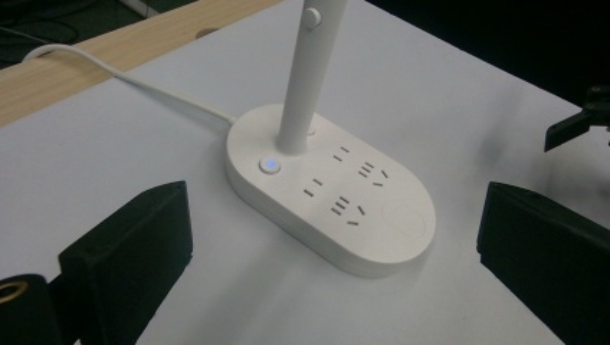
Prompt: Depth to the small button @ (269, 164), please. Use mm. Use a full sentence.
Response: In this image, the depth of the small button @ (269, 164) is roughly 235 millimeters.

Prompt: In this picture, how far from the camera is the surface at (128, 89) in mm? Use a full sentence.
Response: By my estimate, the surface at (128, 89) is 296 millimeters from the camera.

Prompt: the depth at the surface at (538, 293) in mm? Use a full sentence.
Response: The surface at (538, 293) appears at a camera distance of 72 millimeters.

Prompt: the depth at the surface at (304, 299) in mm? Use a full sentence.
Response: The depth of the surface at (304, 299) is 214 millimeters.

Prompt: If I drew a straight line from the small button @ (269, 164) to the surface at (173, 122), how long would it be in mm? Use a full sentence.
Response: The estimated distance from the surface at (173, 122) to the small button @ (269, 164) is 112 millimeters.

Prompt: Report the depth value at the surface at (412, 253). Use mm. Use a full sentence.
Response: The range from the camera to the surface at (412, 253) is 216 millimeters.

